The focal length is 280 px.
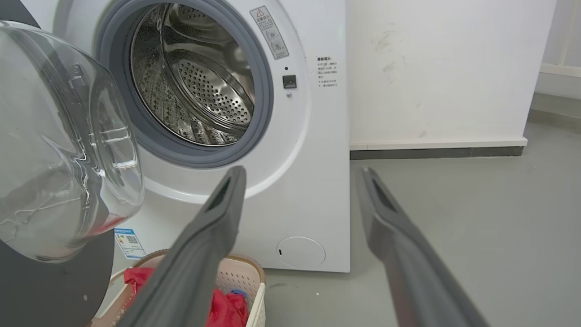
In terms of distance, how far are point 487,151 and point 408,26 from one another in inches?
22.14

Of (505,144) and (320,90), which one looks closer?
(320,90)

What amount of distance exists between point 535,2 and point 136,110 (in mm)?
1135

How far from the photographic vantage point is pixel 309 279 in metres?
0.689

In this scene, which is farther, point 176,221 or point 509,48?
point 509,48

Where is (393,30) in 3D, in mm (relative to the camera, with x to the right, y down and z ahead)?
(333, -432, 897)

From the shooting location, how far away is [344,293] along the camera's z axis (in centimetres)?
64.4

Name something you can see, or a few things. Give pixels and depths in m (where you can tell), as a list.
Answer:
- door [22, 274]
- white wall [444, 49]: 0.896 m

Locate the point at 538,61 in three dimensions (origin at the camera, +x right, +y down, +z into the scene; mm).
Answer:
(799, -329, 857)

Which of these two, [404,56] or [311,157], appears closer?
[311,157]

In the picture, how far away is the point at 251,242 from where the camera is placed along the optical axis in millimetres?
652

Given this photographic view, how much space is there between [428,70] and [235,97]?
657mm

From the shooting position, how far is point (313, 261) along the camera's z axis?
2.148 ft

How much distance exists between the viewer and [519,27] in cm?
82.7

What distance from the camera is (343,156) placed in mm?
494

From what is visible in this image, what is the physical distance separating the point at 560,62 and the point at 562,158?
22.88 inches

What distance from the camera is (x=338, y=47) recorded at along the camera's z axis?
1.339 feet

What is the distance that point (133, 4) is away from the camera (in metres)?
0.448
